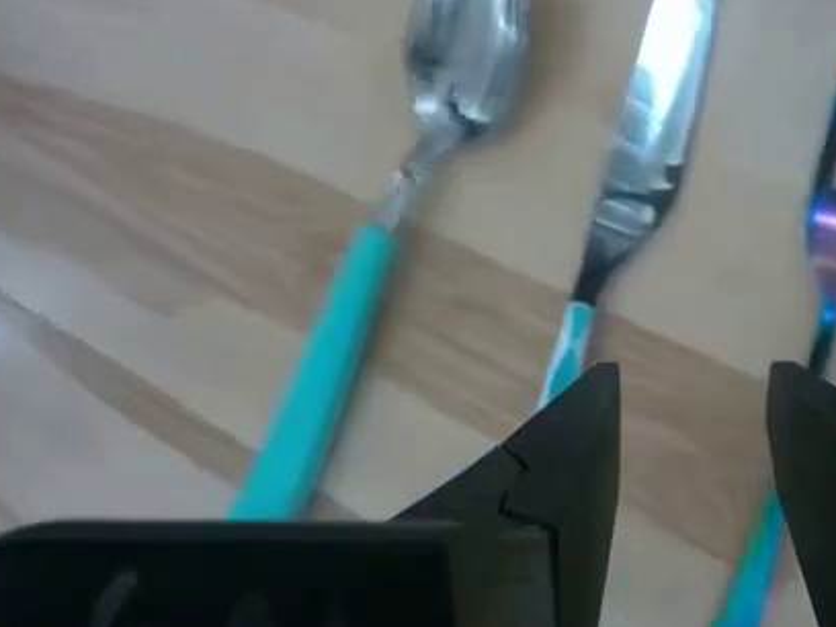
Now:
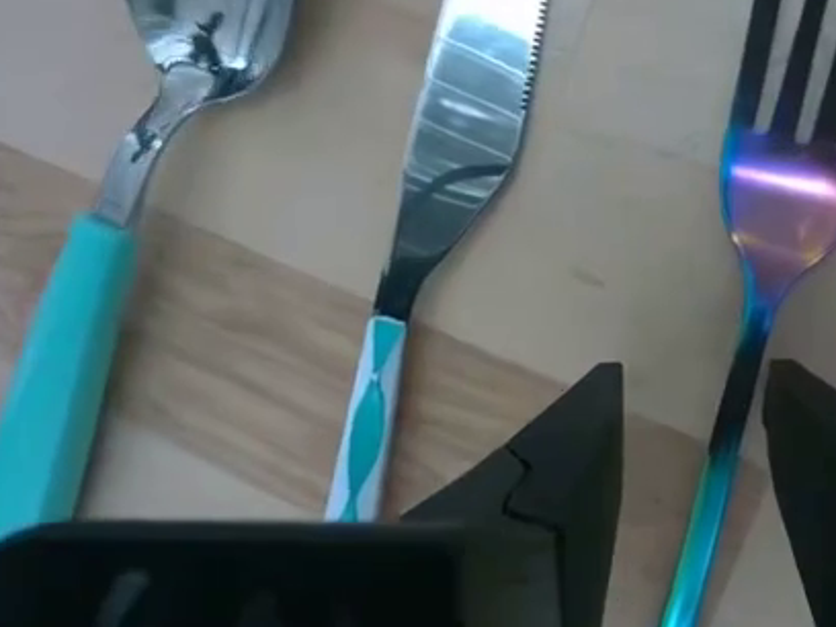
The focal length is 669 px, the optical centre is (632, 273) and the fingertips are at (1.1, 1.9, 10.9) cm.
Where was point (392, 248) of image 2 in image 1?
[585, 252]
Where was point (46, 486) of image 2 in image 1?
[320, 419]
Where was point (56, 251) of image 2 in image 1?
[341, 250]
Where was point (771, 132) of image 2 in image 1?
out of view
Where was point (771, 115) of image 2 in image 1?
out of view
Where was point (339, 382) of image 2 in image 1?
[540, 352]
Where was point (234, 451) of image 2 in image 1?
[455, 399]
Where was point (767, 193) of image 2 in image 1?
out of view
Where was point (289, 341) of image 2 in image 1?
[505, 320]
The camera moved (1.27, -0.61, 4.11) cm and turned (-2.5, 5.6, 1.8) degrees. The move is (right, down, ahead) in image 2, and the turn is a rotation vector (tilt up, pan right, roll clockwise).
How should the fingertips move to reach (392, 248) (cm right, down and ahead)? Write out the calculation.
Same point in image 1: (585, 252)
Lens distortion: small
Corrected for the turn = (585, 252) rotated by (2.5, -5.6, -1.8) degrees = (517, 225)
Parallax in x = 517 - 392 = 125 px
Pixels from centre = 517 - 632 = -115 px
Depth = (focal length * move right - pixels from centre * move ahead) / parallax = (669 * 1.27 - (-115) * 4.11) / 125 = (849.63 - (-472.65)) / 125 = 1322.28 / 125 = 10.6 cm
Right of the camera = (x - centre x) * depth / focal length = (392 - 632) * 10.6 / 669 = -3.8 cm
Down from the camera = (y - centre y) * depth / focal length = (248 - 273) * 10.6 / 669 = -0.4 cm
Offset = (right, down, depth) - fingertips = (-3.8, -0.4, 10.6) - (1.1, 1.9, 10.9) = (-4.9, -2.3, -0.3) cm
Would the fingertips close on that exact spot? no
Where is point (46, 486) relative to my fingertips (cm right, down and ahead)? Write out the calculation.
Same point in image 1: (320, 419)
Lens distortion: small
Corrected for the turn = (320, 419) rotated by (2.5, -5.6, -1.8) degrees = (244, 407)
Parallax in x = 244 - 46 = 198 px
Pixels from centre = 244 - 632 = -388 px
Depth = (focal length * move right - pixels from centre * move ahead) / parallax = (669 * 1.27 - (-388) * 4.11) / 198 = (849.63 - (-1594.68)) / 198 = 2444.31 / 198 = 12.3 cm
Right of the camera: about -10.9 cm
Down from the camera: about 4.0 cm
Offset = (right, down, depth) - fingertips = (-10.9, 4.0, 12.3) - (1.1, 1.9, 10.9) = (-12.0, 2.1, 1.4) cm
Would the fingertips close on that exact spot? no
